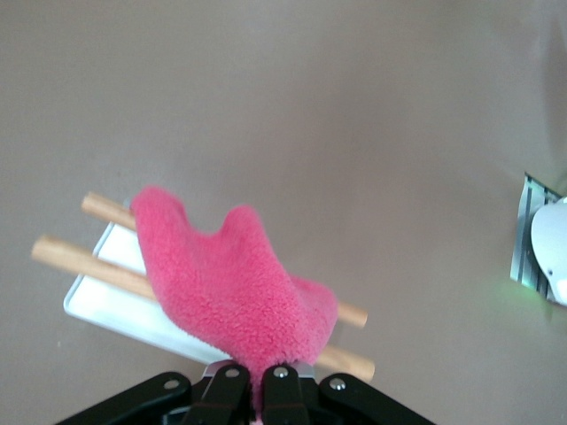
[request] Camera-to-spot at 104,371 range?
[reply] 30.0 cm
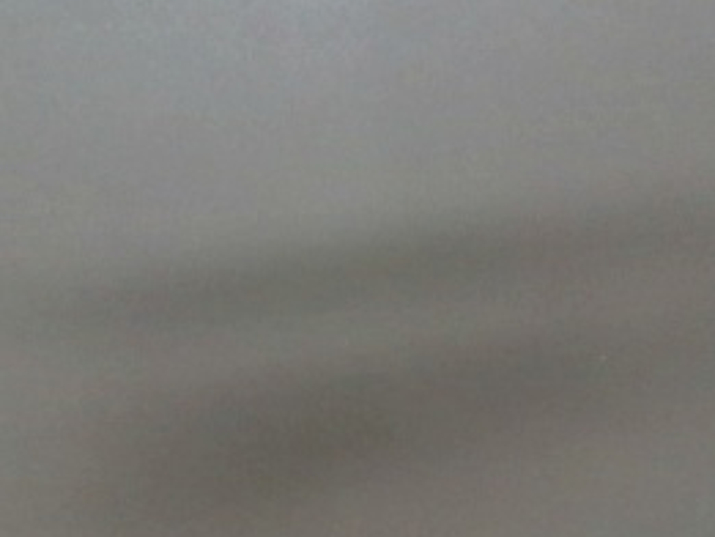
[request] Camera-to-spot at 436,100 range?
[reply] 53.7 cm
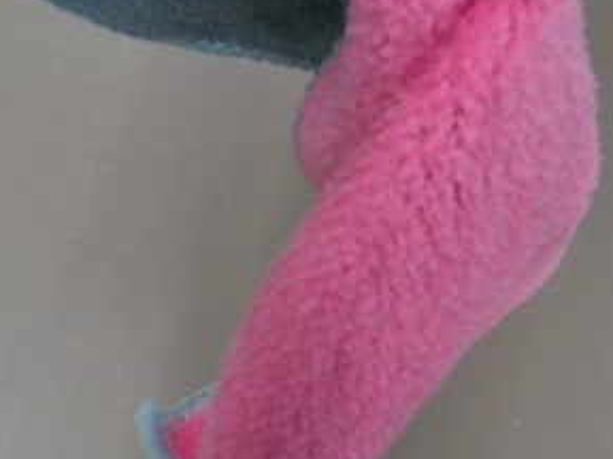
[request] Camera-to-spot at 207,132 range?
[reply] 44.8 cm
